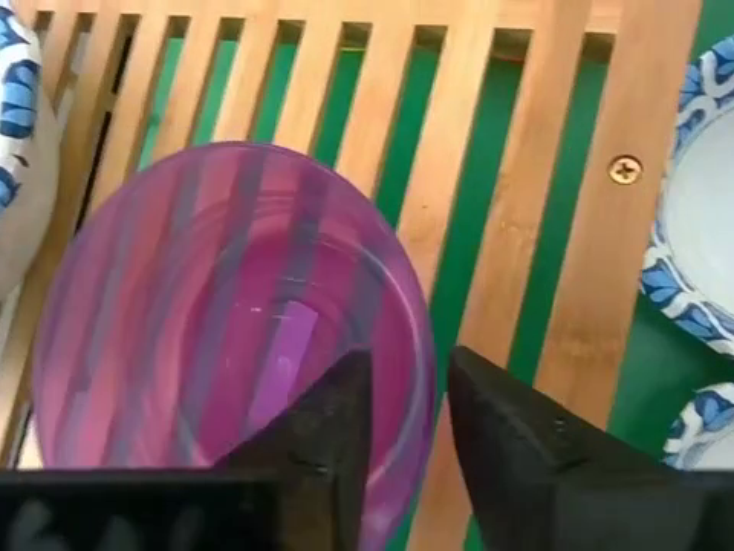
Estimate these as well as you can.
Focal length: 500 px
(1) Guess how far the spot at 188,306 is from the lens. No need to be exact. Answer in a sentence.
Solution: The spot at 188,306 sits 13 cm from the camera.
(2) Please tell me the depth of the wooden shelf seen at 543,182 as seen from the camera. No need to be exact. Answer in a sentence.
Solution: The depth of the wooden shelf seen at 543,182 is 15 cm.
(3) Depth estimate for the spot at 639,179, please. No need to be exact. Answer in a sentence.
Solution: The spot at 639,179 appears at a camera distance of 14 cm.
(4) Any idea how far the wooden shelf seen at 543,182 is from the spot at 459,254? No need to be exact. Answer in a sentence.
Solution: As the crow flies, the wooden shelf seen at 543,182 to the spot at 459,254 is 3 cm.
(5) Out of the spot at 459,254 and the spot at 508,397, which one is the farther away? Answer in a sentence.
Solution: Checking the spot at 459,254 against the spot at 508,397, the farther from the camera turns out to be the spot at 459,254.
